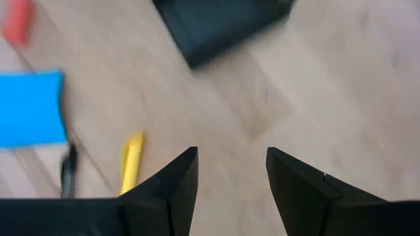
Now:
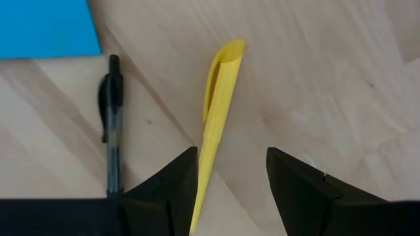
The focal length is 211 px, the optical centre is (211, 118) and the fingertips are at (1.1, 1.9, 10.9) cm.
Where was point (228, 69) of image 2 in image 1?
[134, 149]
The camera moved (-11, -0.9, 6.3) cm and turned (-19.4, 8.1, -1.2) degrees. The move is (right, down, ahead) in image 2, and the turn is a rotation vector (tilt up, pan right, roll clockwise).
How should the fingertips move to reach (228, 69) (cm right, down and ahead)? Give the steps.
In image 1: (134, 149)
Lens distortion: small
Without the rotation = (134, 149) rotated by (19.4, -8.1, 1.2) degrees = (97, 74)
Shift in x = 97 − 228 = -131 px
Pixels from centre = 97 − 211 = -114 px
Depth = (focal length × move right − pixels from centre × move ahead) / shift = (211 × (-11) − (-114) × 6.3) / (-131) = (-2321 − (-718.2)) / (-131) = -1602.8 / (-131) = 12.2 cm
Right of the camera = (x − centre x) × depth / focal length = (228 − 211) × 12.2 / 211 = 1.0 cm
Down from the camera = (y − centre y) × depth / focal length = (69 − 118) × 12.2 / 211 = -2.8 cm
From the fingertips = (right, down, depth) − fingertips = (1.0, -2.8, 12.2) − (1.1, 1.9, 10.9) = (-0.1, -4.7, 1.3) cm
Between the fingers? no
